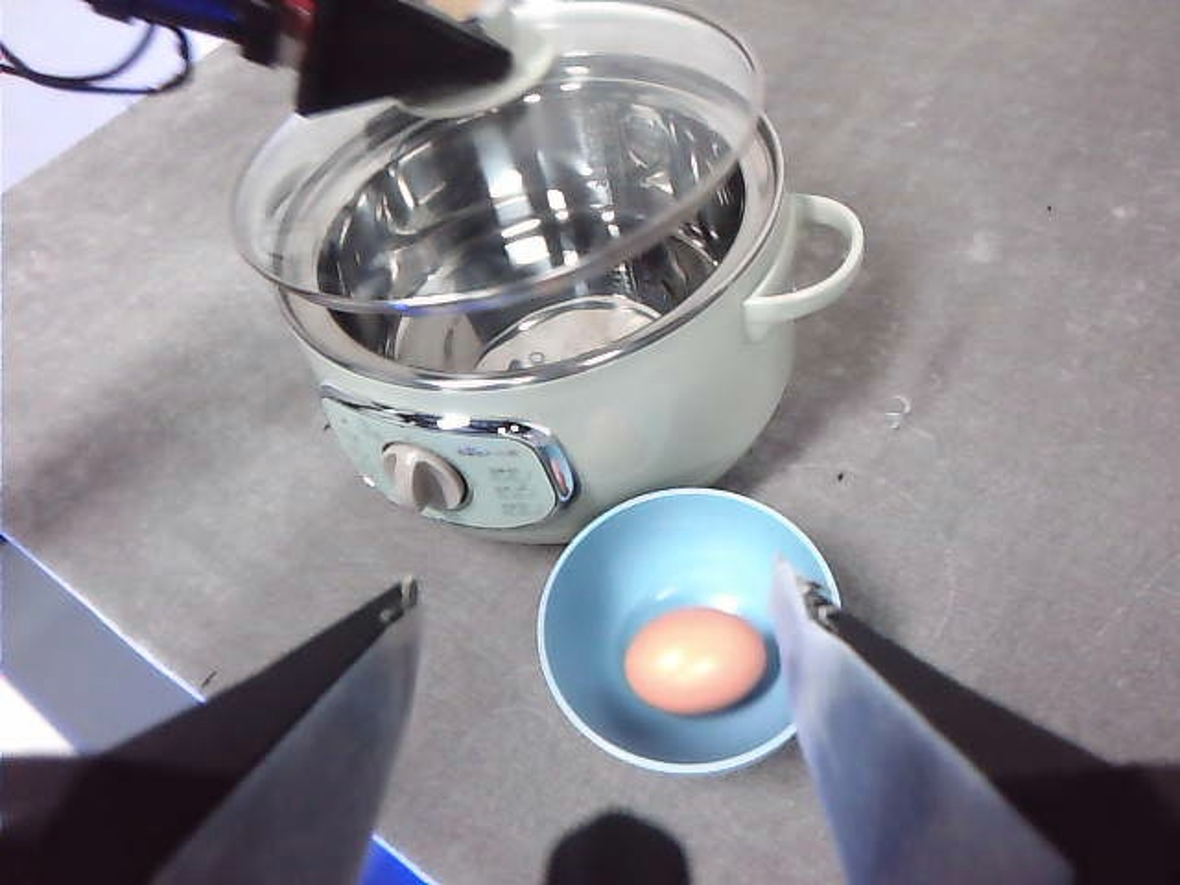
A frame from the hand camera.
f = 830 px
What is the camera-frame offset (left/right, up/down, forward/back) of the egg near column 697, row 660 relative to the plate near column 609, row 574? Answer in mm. 36 millimetres to the right / 29 millimetres down / 37 millimetres back.
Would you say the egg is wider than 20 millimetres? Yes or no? Yes.
